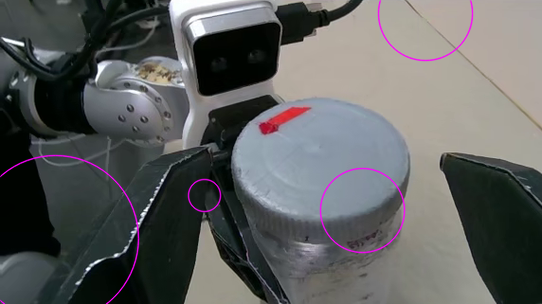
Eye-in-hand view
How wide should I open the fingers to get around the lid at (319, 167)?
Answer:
around 4.9 centimetres
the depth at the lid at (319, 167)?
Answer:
around 10.4 centimetres
